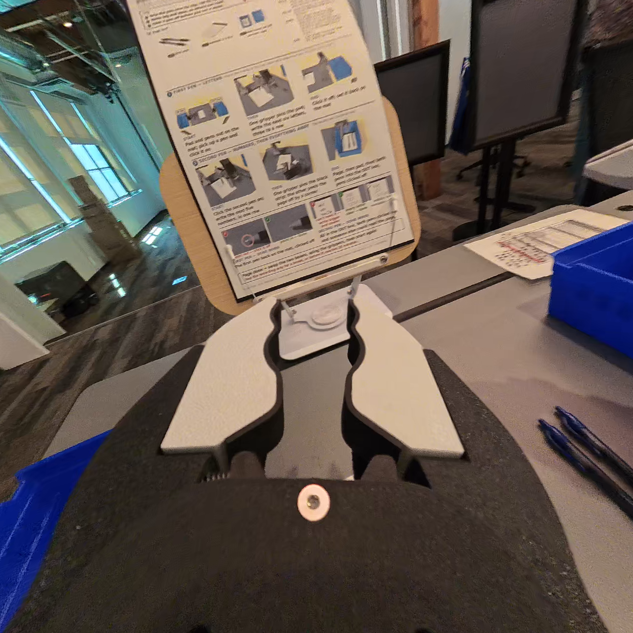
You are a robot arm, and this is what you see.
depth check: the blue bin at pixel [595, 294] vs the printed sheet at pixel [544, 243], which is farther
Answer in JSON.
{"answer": "printed sheet"}
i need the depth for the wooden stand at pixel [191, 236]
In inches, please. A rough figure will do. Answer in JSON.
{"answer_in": 15}
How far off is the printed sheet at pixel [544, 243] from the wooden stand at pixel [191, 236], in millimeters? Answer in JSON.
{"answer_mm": 679}
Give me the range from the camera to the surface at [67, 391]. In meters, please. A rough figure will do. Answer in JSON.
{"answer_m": 1.92}
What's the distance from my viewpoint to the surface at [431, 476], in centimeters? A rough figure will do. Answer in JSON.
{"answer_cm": 6}
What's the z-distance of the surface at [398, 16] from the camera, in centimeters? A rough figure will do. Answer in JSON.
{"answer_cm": 329}
